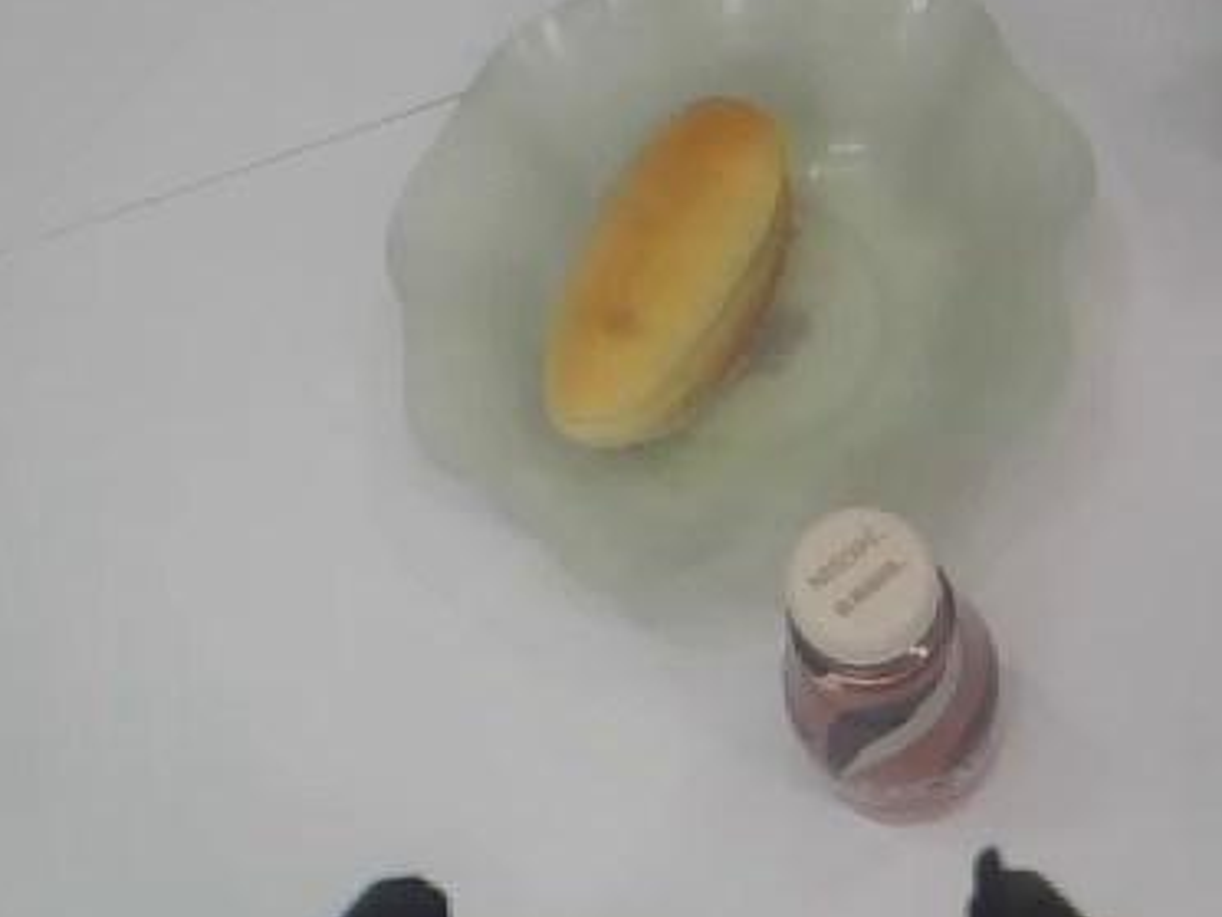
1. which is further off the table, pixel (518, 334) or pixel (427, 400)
Pixel (427, 400)
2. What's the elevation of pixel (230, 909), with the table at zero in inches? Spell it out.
Zero inches
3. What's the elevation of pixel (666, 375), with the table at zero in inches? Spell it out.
Two inches
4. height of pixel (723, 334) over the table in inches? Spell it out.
Two inches
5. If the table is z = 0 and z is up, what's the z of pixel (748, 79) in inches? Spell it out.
One inch
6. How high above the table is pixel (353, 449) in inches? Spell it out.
Zero inches
